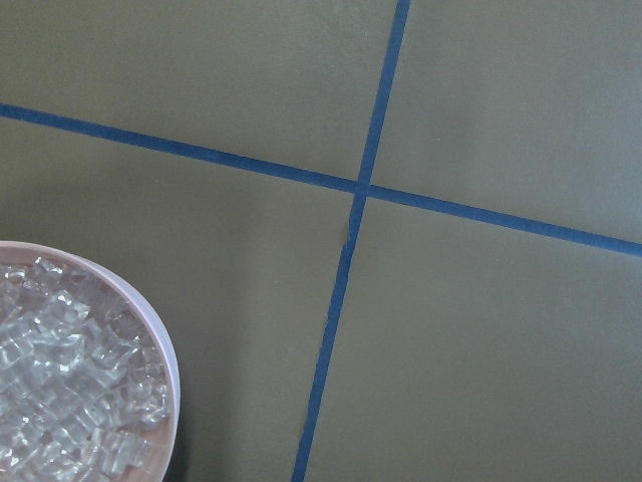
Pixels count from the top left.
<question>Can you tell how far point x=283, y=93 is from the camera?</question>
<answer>Maybe 36.4 cm.</answer>
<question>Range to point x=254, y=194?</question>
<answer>I'd estimate 36.6 cm.</answer>
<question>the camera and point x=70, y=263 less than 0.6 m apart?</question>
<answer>Yes.</answer>
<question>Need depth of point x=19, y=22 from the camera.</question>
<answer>Point x=19, y=22 sits about 35.6 cm away.</answer>
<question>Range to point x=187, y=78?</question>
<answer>Its depth is about 36.1 cm.</answer>
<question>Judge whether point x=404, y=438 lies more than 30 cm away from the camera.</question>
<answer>Yes.</answer>
